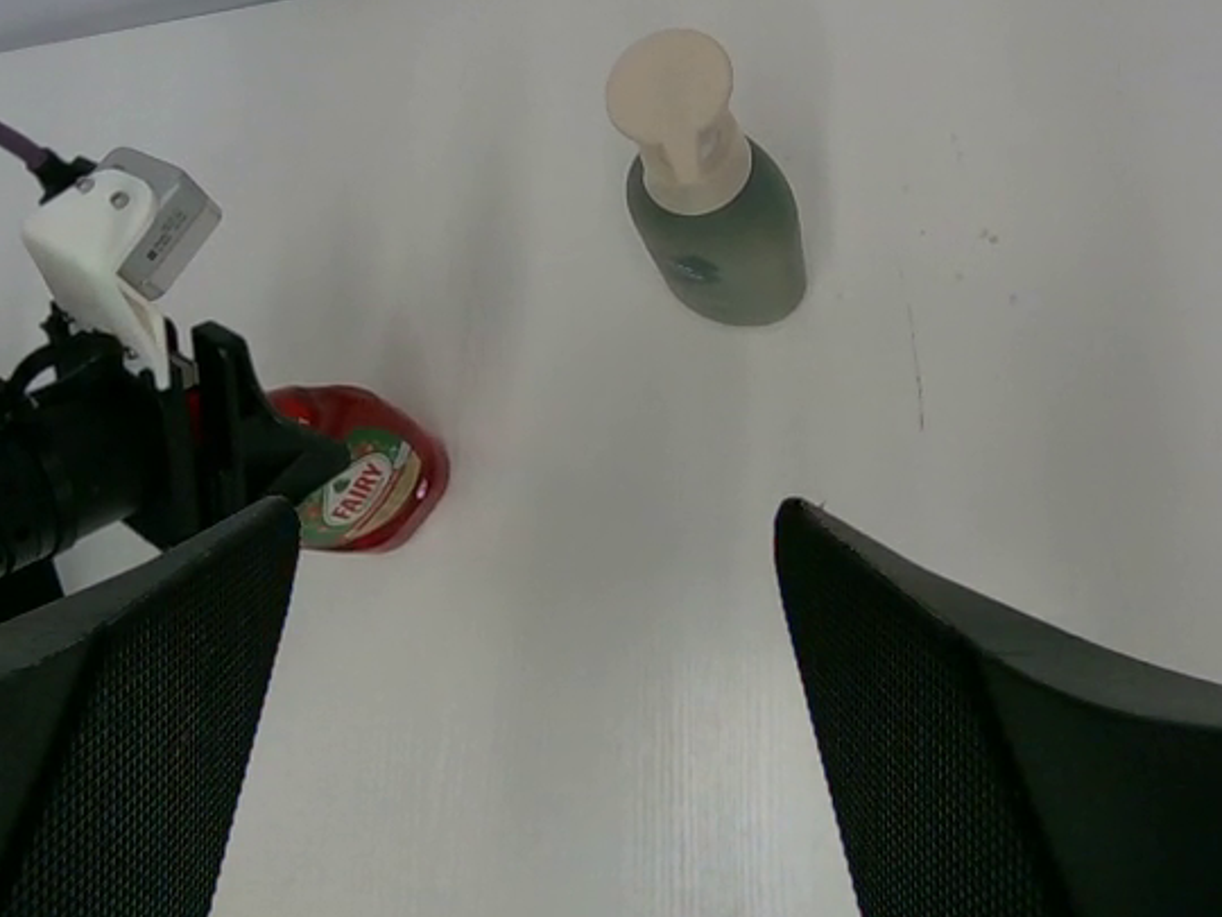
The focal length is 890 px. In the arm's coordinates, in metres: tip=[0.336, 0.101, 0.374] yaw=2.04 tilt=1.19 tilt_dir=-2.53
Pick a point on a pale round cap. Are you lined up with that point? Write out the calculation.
Pale round cap: at (673, 82)
Where the gripper would land if lowered straight down: (765, 608)
Gap right in the picture ≈ 0.001 m
Gap up in the picture ≈ 0.180 m
Picture right, in the arm's axes = (cos(yaw), sin(yaw)) = (cos(2.04), sin(2.04)) = (-0.452, 0.892)
Picture up, in the arm's axes = (-sin(yaw), cos(yaw)) = (-0.892, -0.452)
Move = gap right · picture right + gap up · picture up = 0.001 · (-0.452, 0.892) + 0.180 · (-0.892, -0.452) = (-0.161, -0.080) m
New position = tip + move = (0.336, 0.101) + (-0.161, -0.080) = (0.175, 0.021) m
Distance to move = √((-0.161)² + (-0.080)²) = 0.180 m
Lined up (within 0.02 m)? 0.180 ≥ 0.02, so no
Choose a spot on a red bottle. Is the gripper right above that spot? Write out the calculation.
Red bottle: at (369, 510)
Where the gripper would land if lowered straight down: (765, 608)
Gap right in the picture ≈ -0.194 m
Gap up in the picture ≈ 0.050 m
Picture right, in the arm's axes = (cos(yaw), sin(yaw)) = (cos(2.04), sin(2.04)) = (-0.452, 0.892)
Picture up, in the arm's axes = (-sin(yaw), cos(yaw)) = (-0.892, -0.452)
Move = gap right · picture right + gap up · picture up = -0.194 · (-0.452, 0.892) + 0.050 · (-0.892, -0.452) = (0.043, -0.196) m
New position = tip + move = (0.336, 0.101) + (0.043, -0.196) = (0.379, -0.095) m
Distance to move = √(0.043² + (-0.196)²) = 0.201 m
Lined up (within 0.02 m)? 0.201 ≥ 0.02, so no
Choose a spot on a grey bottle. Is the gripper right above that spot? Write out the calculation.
Grey bottle: at (711, 204)
Where the gripper would land if lowered straight down: (765, 608)
Gap right in the picture ≈ 0.004 m
Gap up in the picture ≈ 0.161 m
Picture right, in the arm's axes = (cos(yaw), sin(yaw)) = (cos(2.04), sin(2.04)) = (-0.452, 0.892)
Picture up, in the arm's axes = (-sin(yaw), cos(yaw)) = (-0.892, -0.452)
Move = gap right · picture right + gap up · picture up = 0.004 · (-0.452, 0.892) + 0.161 · (-0.892, -0.452) = (-0.145, -0.069) m
New position = tip + move = (0.336, 0.101) + (-0.145, -0.069) = (0.191, 0.032) m
Distance to move = √((-0.145)² + (-0.069)²) = 0.161 m
Lined up (within 0.02 m)? 0.161 ≥ 0.02, so no
